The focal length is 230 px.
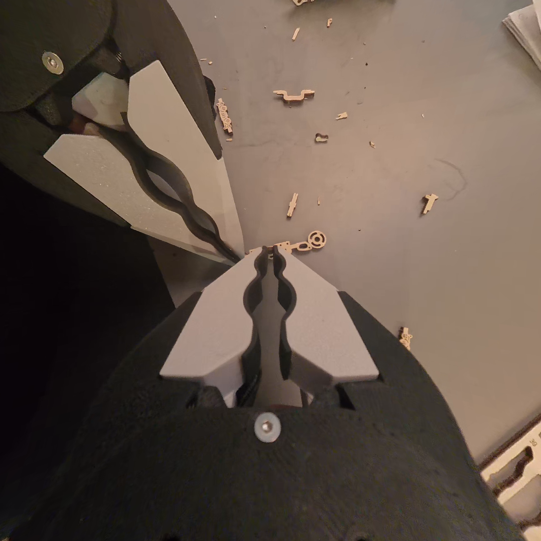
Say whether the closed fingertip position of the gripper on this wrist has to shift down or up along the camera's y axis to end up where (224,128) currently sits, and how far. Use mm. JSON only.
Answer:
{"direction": "up", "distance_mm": 97}

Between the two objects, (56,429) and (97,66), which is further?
(56,429)

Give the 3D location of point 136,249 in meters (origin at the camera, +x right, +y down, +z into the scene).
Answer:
(-0.098, -0.016, 0.166)

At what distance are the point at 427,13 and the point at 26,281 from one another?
380 millimetres

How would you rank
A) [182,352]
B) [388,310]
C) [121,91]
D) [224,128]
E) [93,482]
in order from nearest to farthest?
[93,482] < [182,352] < [121,91] < [388,310] < [224,128]

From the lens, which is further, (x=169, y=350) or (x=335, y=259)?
(x=335, y=259)

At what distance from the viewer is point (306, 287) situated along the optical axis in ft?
0.320

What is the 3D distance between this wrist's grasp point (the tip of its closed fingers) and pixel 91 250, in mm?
132

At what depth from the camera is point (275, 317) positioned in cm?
15.4

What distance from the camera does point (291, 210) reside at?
0.163 metres

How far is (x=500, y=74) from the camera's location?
182mm

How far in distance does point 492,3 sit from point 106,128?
32.4 centimetres

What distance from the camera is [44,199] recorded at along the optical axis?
0.563 feet

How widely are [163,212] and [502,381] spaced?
0.737ft

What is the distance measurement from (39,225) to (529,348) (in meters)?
0.345

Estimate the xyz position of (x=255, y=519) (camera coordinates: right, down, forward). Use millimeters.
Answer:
(-3, 42, 38)

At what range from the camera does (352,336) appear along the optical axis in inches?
2.98

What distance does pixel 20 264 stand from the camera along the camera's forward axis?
6.14 inches

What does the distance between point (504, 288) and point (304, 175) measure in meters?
0.157

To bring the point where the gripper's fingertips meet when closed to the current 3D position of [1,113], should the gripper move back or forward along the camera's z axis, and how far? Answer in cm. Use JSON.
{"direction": "back", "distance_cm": 6.7}

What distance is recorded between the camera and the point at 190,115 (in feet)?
0.325

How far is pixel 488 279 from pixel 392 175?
3.83 inches

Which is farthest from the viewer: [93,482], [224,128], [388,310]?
[224,128]

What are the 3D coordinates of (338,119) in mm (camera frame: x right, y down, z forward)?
(54, -120, 180)

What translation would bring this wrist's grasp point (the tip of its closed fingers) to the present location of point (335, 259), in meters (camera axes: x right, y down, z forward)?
(0.046, 0.007, 0.008)

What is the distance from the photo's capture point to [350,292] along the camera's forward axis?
156 millimetres
